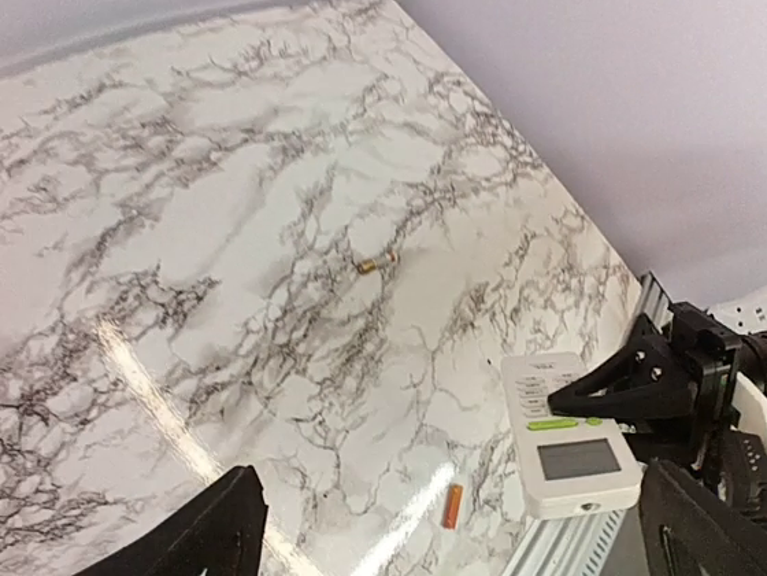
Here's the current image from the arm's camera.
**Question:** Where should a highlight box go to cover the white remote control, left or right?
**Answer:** right

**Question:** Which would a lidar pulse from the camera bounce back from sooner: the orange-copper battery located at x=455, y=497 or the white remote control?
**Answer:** the white remote control

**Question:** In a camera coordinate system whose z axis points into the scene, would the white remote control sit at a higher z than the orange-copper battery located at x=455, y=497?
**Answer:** no

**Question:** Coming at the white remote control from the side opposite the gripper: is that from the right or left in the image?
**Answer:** right

